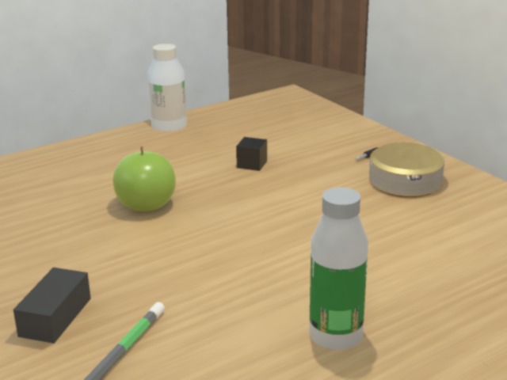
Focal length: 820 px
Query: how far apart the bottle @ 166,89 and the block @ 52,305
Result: 45.5 cm.
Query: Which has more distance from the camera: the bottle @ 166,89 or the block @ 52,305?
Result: The bottle.
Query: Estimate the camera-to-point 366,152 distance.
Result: 102.5 cm.
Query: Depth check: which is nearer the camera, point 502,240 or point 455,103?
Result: Point 502,240.
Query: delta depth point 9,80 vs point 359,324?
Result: 55.4 cm.
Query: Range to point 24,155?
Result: 105.0 cm.
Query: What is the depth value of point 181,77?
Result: 109.3 cm.
